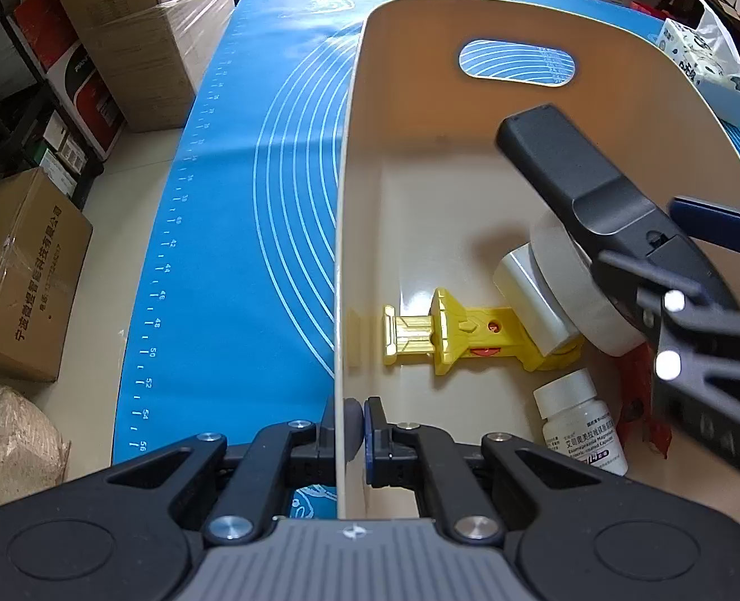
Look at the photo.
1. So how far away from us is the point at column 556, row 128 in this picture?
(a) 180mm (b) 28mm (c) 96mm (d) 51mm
(a)
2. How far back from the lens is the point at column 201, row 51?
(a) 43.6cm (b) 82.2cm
(b)
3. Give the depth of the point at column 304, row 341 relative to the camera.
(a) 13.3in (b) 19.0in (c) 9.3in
(c)
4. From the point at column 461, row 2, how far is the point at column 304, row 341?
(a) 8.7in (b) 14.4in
(a)
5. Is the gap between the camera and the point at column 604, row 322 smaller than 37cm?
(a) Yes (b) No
(a)
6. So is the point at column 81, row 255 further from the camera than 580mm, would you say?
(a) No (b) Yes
(b)
